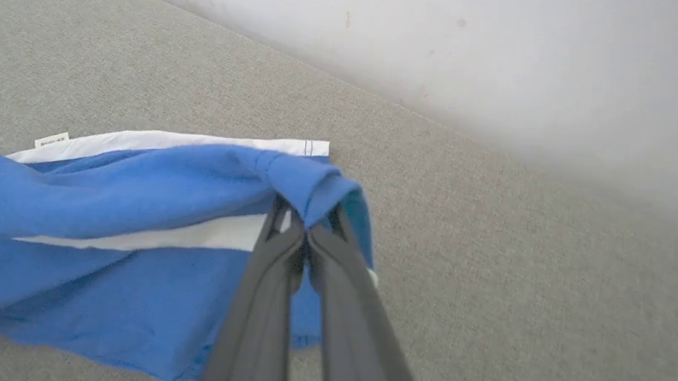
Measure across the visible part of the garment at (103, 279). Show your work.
Actual size ≈ 16.1 cm
Opposite edges: (103, 135), (103, 362)
Size in the image = 362 - 135 = 227 px
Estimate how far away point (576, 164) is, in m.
0.40
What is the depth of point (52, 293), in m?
0.22
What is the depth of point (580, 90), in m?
0.34
